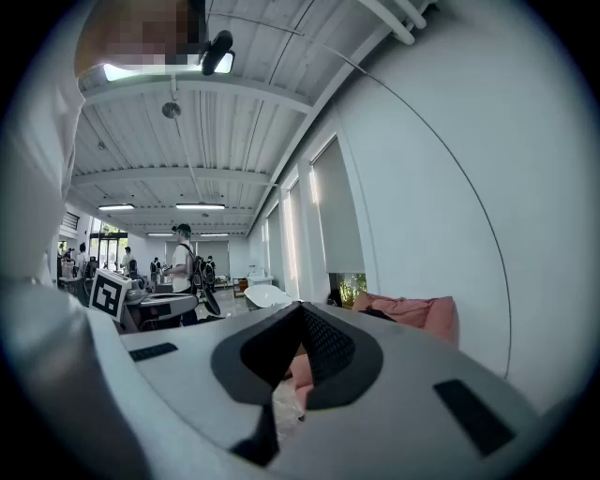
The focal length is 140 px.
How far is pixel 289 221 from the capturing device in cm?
282.6

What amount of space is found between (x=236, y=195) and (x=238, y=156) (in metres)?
1.58

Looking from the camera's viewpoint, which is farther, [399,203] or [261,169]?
[261,169]

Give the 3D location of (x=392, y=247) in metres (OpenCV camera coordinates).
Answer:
(0.606, 0.082, 0.846)

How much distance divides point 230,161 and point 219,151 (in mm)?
327

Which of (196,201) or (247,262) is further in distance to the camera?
(247,262)

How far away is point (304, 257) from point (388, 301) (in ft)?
5.34

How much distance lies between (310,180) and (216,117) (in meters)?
1.63

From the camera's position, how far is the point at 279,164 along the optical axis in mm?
2320

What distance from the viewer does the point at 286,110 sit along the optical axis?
1.47 metres

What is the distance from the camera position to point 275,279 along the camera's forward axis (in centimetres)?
374.1

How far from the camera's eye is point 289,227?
2799 mm

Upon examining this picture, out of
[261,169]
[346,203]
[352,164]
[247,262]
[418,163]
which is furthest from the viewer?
[247,262]

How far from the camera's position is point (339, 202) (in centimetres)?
157.1

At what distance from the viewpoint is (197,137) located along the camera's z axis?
1625 mm

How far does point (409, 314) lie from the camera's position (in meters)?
0.62

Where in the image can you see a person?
(182,263)

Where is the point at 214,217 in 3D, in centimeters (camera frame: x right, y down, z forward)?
(-293.6, -56.7, 428.3)
